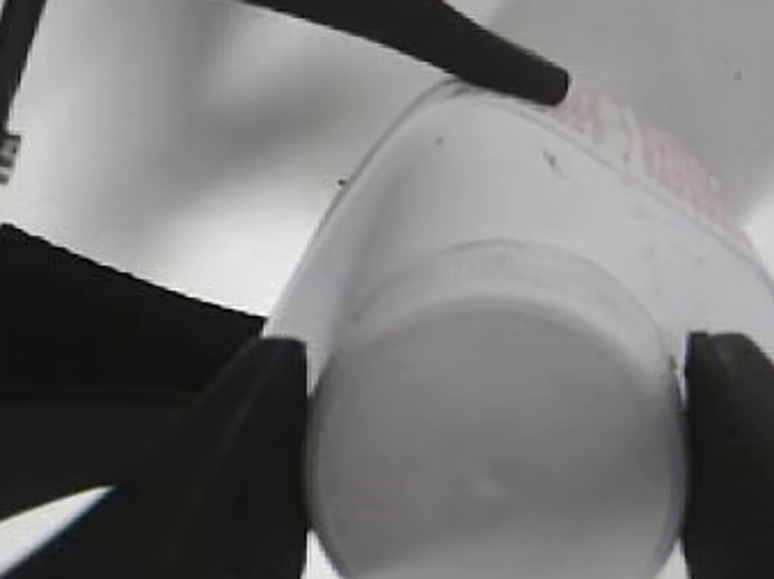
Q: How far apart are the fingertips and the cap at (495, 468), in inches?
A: 0.5
